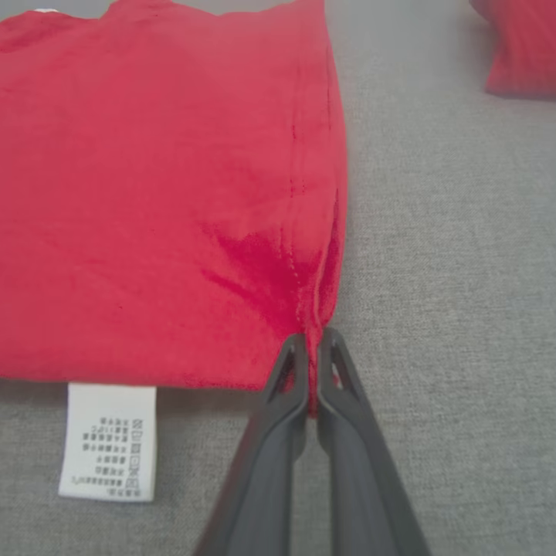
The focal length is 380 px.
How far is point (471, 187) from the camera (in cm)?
16.0
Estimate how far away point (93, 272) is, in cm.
13.2
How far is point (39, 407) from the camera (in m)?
0.122
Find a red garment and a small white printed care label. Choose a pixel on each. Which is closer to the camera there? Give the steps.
Red garment: pixel (79, 168), depth ≈ 16.7 cm
Small white printed care label: pixel (110, 441), depth ≈ 10.2 cm
Comparison: 10.2 < 16.7
Answer: small white printed care label
